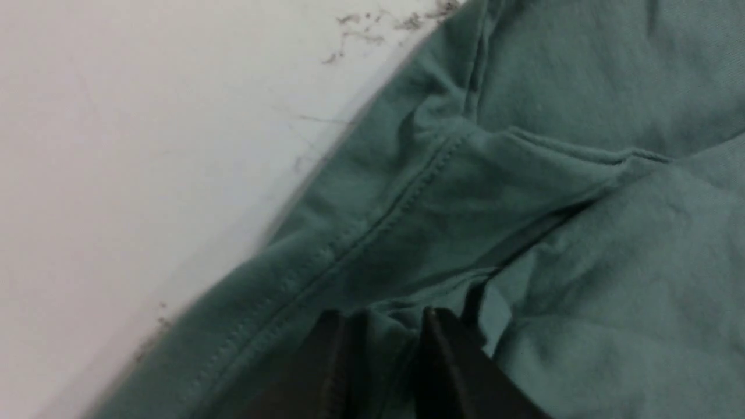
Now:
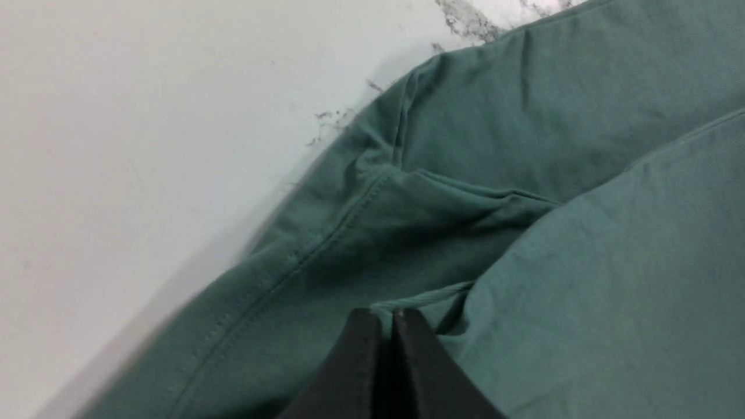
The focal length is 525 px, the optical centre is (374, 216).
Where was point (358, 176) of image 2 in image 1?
[418, 135]
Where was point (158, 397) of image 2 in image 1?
out of view
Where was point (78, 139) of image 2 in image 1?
[32, 82]
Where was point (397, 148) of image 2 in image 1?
[471, 93]
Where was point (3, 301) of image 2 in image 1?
out of view
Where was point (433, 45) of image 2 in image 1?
out of view
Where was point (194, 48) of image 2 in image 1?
out of view
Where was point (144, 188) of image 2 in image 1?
[124, 151]
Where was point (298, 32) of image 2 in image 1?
out of view
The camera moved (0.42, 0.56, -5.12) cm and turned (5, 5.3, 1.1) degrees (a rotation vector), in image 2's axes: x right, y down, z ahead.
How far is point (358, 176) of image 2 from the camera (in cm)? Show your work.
Same point in image 1: (418, 135)
Lens distortion: small
With the camera's turn undone = (418, 135) rotated by (-5, -5.3, -1.1) degrees = (368, 181)
Disparity in x = 368 − 358 = 10 px
Pixels from centre = 368 − 374 = -6 px
Depth = (focal length × move right − pixels from centre × move ahead) / disparity = (525 × 0.42 − (-6) × (-5.12)) / 10 = (220.5 − 30.72) / 10 = 189.78 / 10 = 19.0 cm
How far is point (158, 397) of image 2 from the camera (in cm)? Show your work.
Same point in image 1: out of view, so can't triangulate
Depth ≈ 15.8 cm
